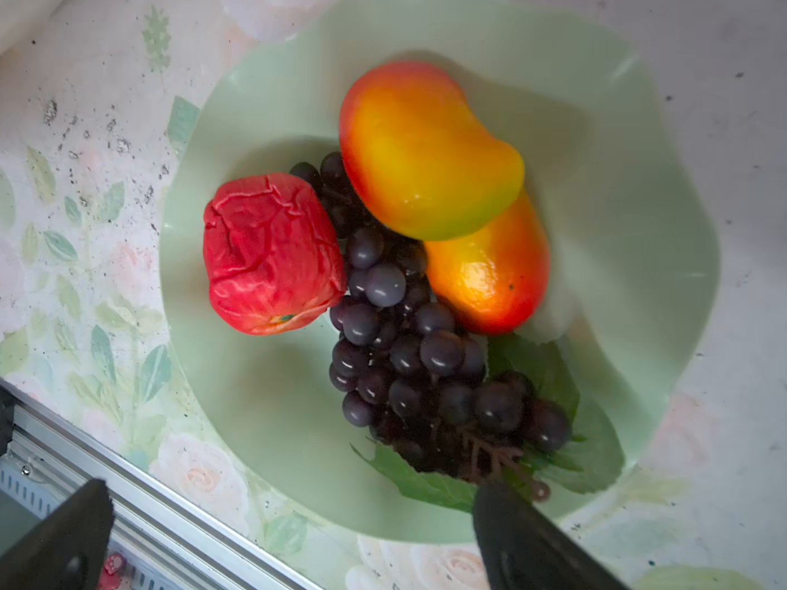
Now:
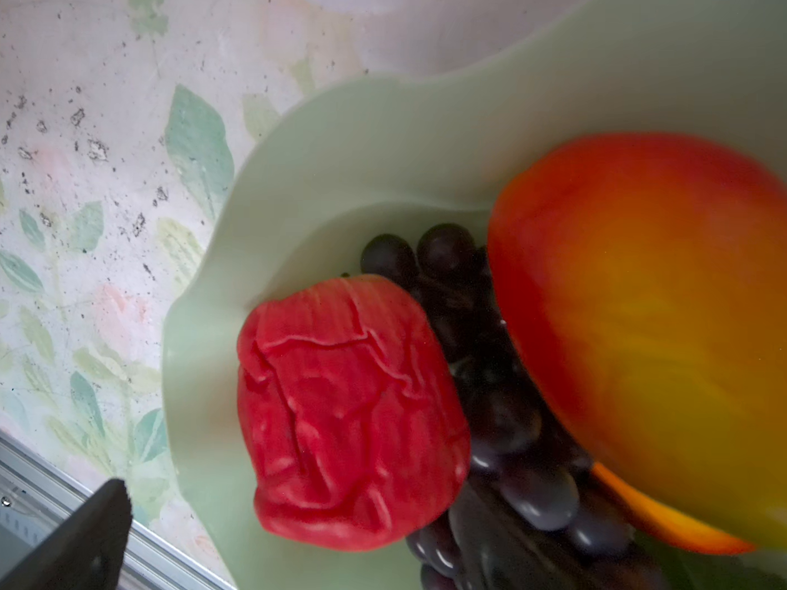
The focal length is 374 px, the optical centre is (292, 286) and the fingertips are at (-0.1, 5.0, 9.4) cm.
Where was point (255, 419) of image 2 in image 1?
[210, 242]
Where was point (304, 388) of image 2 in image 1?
[235, 216]
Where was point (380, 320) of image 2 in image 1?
[280, 183]
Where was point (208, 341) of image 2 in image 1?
[189, 239]
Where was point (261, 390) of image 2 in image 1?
[214, 226]
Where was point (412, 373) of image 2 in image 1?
[295, 204]
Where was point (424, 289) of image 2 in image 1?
[328, 198]
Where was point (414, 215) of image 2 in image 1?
[315, 147]
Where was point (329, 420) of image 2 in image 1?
[248, 228]
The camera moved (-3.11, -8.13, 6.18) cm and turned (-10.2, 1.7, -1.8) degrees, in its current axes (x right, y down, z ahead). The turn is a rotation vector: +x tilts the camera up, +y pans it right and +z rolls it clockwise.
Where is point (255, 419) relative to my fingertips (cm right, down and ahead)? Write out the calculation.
Match in image 1: (210, 242)
Lens distortion: small
Corrected for the turn = (210, 242) rotated by (10.2, -1.7, 1.8) degrees = (197, 169)
Disparity in y = 169 - 419 = -250 px
Pixels from centre = 169 - 286 = -117 px
Depth = (focal length × move down - pixels from centre × move ahead) / disparity = (374 × (-8.13) - (-117) × 6.18) / (-250) = (-3040.62 - (-723.06)) / (-250) = -2317.56 / (-250) = 9.3 cm
Right of the camera ≈ -0.9 cm
Down from the camera ≈ 3.1 cm
Offset = (right, down, depth) - fingertips = (-0.9, 3.1, 9.3) - (-0.1, 5.0, 9.4) = (-0.8, -1.9, -0.1) cm
Between the fingers? no
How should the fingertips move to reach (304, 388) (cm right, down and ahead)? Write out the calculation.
Match in image 1: (235, 216)
Lens distortion: small
Corrected for the turn = (235, 216) rotated by (10.2, -1.7, 1.8) degrees = (224, 141)
Disparity in y = 141 - 388 = -247 px
Pixels from centre = 141 - 286 = -145 px
Depth = (focal length × move down - pixels from centre × move ahead) / disparity = (374 × (-8.13) - (-145) × 6.18) / (-247) = (-3040.62 - (-896.1)) / (-247) = -2144.52 / (-247) = 8.7 cm
Right of the camera ≈ 0.3 cm
Down from the camera ≈ 2.2 cm
Offset = (right, down, depth) - fingertips = (0.3, 2.2, 8.7) - (-0.1, 5.0, 9.4) = (0.4, -2.8, -0.7) cm
Between the fingers? no
